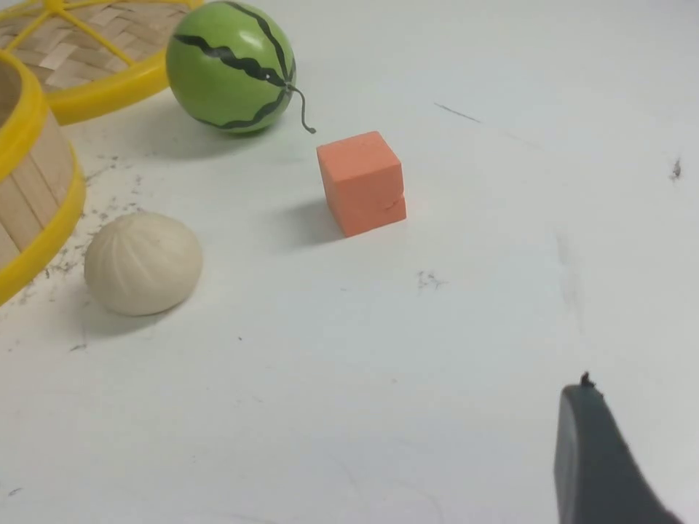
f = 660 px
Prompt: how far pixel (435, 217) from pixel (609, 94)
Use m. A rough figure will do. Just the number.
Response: 0.16

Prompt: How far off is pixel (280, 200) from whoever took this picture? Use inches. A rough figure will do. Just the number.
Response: 15

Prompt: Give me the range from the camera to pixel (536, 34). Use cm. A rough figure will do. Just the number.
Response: 49

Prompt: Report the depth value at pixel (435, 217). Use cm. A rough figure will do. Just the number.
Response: 35

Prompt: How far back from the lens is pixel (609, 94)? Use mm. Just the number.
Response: 415

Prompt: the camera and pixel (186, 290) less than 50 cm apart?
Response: Yes.

